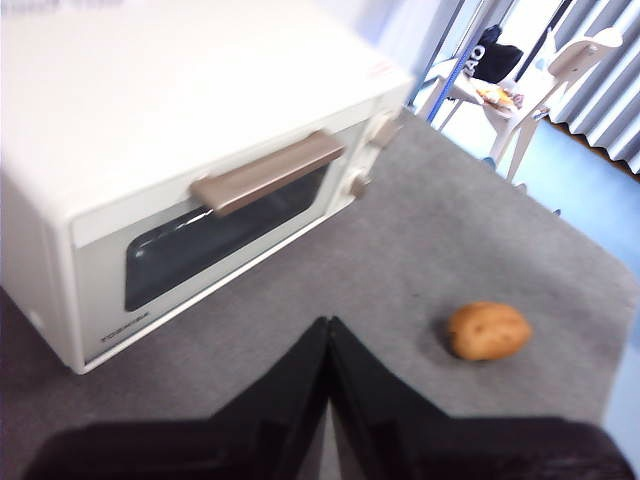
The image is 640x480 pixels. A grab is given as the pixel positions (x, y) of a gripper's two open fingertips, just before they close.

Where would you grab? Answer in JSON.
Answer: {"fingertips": [[475, 300], [500, 372]]}

